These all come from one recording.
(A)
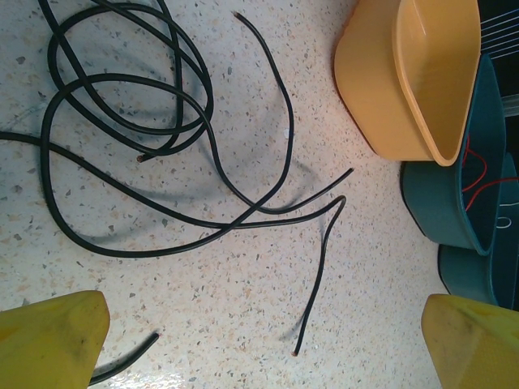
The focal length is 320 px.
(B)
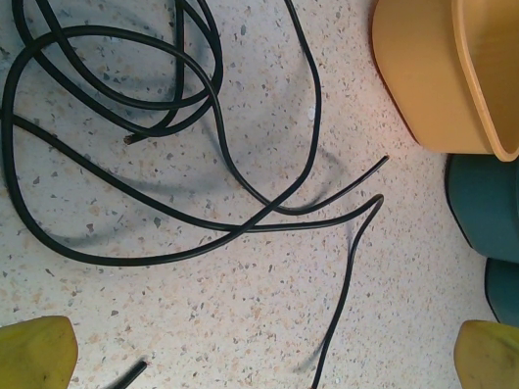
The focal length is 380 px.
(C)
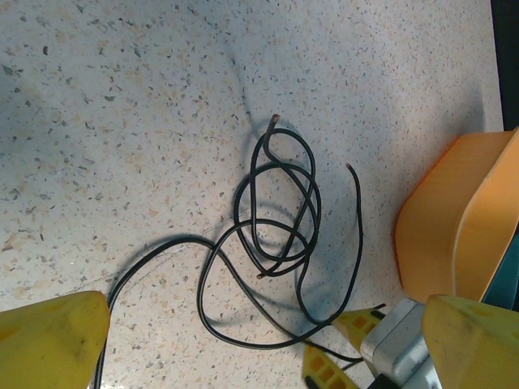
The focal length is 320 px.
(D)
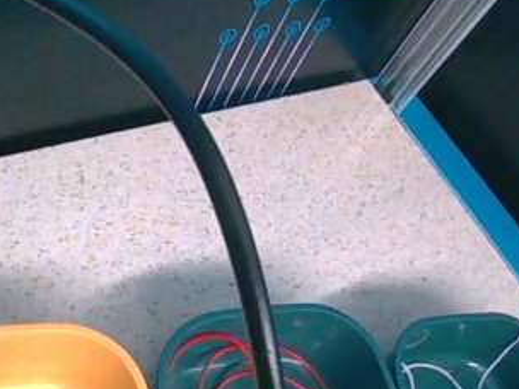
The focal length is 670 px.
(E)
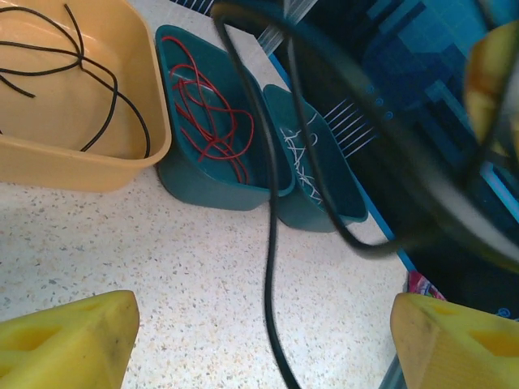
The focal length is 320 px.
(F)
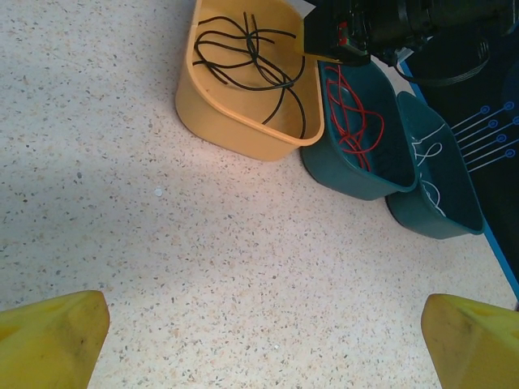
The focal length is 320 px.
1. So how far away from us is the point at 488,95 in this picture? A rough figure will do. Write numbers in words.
Sixty-eight centimetres
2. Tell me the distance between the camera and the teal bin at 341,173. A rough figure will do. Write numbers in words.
Thirty-seven centimetres
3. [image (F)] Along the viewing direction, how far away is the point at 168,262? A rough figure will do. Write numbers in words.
Twenty-six centimetres
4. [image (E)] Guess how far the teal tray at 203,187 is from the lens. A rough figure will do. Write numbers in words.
Thirty-one centimetres
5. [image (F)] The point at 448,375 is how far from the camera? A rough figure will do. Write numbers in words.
Eight centimetres
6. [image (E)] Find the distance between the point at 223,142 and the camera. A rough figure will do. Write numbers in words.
Forty-three centimetres
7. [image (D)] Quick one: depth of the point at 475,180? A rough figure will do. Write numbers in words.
Seventy-four centimetres
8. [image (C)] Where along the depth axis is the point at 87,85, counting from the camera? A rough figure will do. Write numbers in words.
Fourteen centimetres
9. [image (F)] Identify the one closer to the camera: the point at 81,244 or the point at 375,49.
The point at 81,244
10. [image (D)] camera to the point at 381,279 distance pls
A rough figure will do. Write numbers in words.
Fifty-nine centimetres
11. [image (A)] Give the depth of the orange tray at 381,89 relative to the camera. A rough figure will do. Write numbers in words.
Twenty-five centimetres
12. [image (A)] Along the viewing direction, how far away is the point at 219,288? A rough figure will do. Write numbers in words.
Nineteen centimetres
